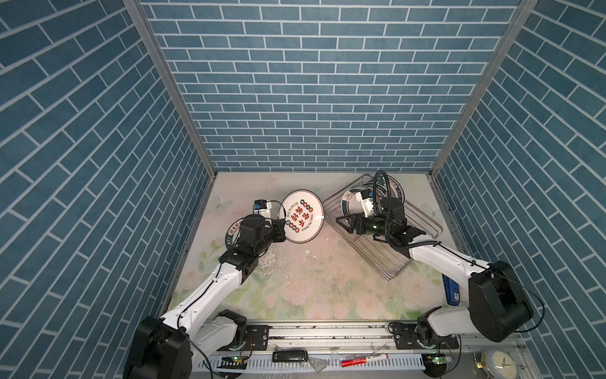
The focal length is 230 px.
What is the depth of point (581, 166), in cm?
58.0
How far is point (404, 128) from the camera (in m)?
1.069
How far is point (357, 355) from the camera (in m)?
0.719
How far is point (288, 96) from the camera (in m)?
0.946
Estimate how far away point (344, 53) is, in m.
0.824
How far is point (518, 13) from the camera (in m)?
0.728
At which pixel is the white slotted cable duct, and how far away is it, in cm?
(253, 364), 70.9 cm
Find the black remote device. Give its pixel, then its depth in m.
(285, 356), 0.751 m
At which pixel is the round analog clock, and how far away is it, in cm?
(505, 365), 67.2 cm
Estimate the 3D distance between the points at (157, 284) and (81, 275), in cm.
30.5
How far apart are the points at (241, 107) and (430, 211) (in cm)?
97.0
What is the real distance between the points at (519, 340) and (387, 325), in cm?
42.8
